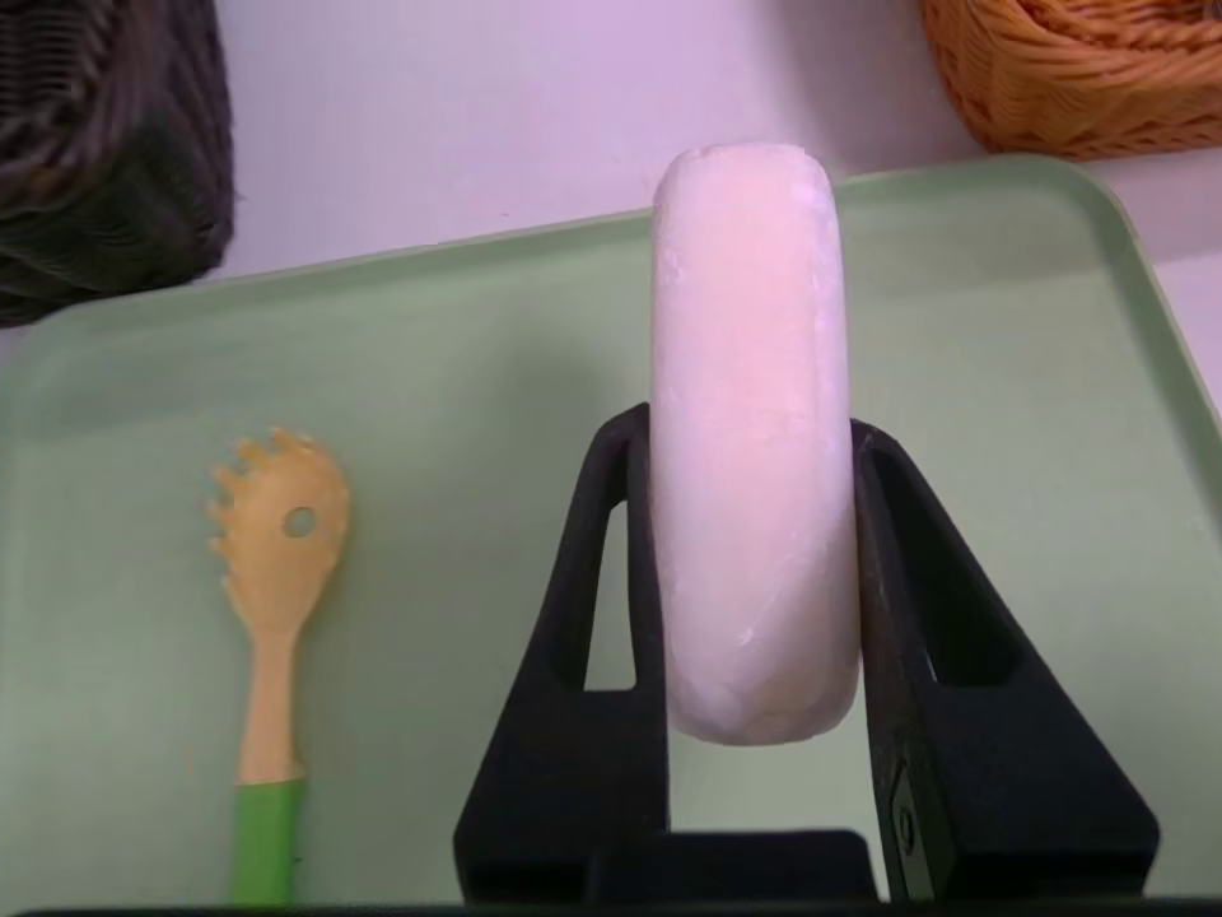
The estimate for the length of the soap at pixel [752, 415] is 7.9 cm.
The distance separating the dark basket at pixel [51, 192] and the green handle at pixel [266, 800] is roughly 15.7 cm.
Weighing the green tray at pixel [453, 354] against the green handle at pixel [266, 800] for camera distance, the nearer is the green handle.
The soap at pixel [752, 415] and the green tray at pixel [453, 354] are 19.2 cm apart.
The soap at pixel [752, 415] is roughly 2.6 cm across.
